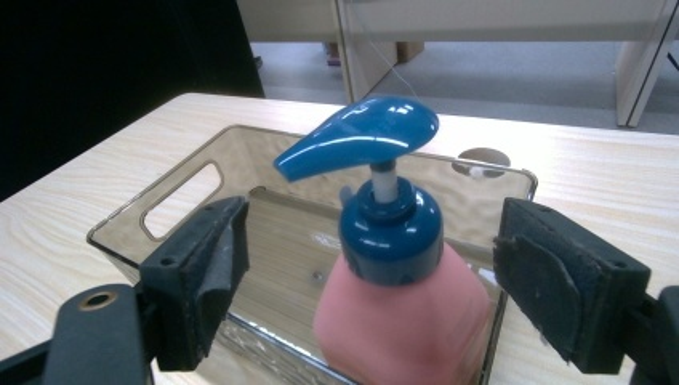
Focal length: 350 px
> Tell me the distance from the viewpoint to the surface at (x=273, y=60). Give it in feet. Digits only.
8.9
> Quick one: how much further out is the surface at (x=582, y=32) than the surface at (x=216, y=196)? Give it in feet. Digits only.
3.3
> Need depth of the surface at (x=356, y=100) from the camera. Give it in feet. Digits only.
6.1
> which is nearer, the surface at (x=473, y=106) or the surface at (x=85, y=90)
surface at (x=85, y=90)
> Camera-to-surface at (x=462, y=140) range? Give it in feet. Digits only.
1.3
> What's the spatial distance between the surface at (x=582, y=32) and the surface at (x=273, y=60)? Give it in feet. Digits only.
6.7
